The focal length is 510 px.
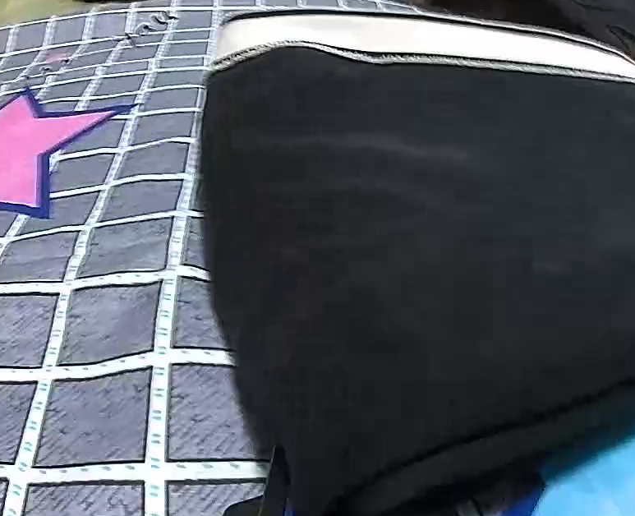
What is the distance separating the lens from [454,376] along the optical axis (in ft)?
0.382

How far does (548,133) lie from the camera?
223 millimetres

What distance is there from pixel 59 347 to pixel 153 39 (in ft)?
1.171

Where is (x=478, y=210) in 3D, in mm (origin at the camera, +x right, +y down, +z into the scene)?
(55, -17, 169)

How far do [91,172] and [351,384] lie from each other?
0.198 m

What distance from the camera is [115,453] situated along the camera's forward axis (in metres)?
0.125

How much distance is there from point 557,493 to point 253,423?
91mm

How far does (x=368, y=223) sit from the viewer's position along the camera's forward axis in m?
0.161

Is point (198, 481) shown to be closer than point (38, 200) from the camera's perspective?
Yes

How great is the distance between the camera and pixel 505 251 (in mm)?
152

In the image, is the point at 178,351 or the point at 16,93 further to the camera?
the point at 16,93

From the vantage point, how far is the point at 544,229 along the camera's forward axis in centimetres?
16.3

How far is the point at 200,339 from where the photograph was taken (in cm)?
15.9

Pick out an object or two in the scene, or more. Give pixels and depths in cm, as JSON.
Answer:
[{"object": "fabric", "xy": [336, 502], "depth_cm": 9.7}]

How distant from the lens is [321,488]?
99mm

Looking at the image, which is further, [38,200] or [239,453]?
[38,200]

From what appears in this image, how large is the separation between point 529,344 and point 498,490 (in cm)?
4.2

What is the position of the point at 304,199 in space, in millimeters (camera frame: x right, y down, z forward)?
(-4, -20, 172)
